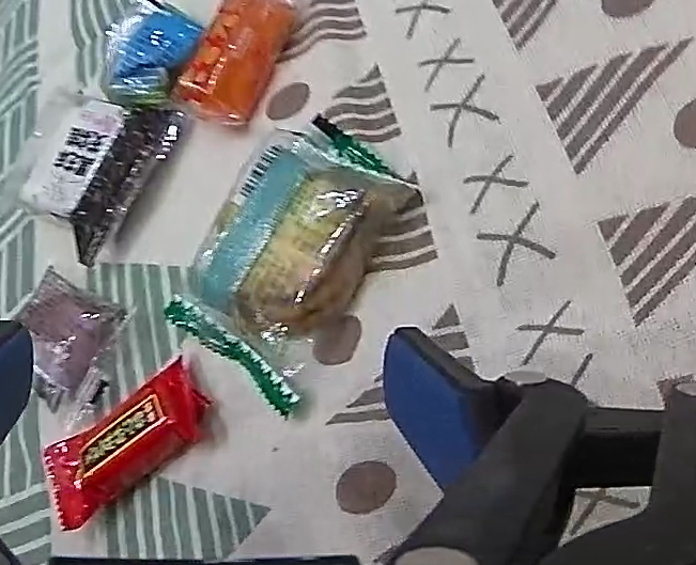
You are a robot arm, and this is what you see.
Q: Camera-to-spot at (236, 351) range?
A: Roughly 9.7 in
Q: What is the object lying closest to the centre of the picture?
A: It is a packaged food item in a clear wrapper with crimped green ends.
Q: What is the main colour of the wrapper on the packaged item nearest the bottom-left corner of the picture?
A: The wrapper is mainly red.
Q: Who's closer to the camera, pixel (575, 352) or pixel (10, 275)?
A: Pixel (575, 352)
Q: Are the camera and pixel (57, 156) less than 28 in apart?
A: Yes
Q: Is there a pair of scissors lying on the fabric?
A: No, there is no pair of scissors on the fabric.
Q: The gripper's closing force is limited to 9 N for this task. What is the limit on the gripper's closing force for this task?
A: The closing force is limited to 9 N.
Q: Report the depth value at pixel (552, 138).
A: Roughly 8.4 in
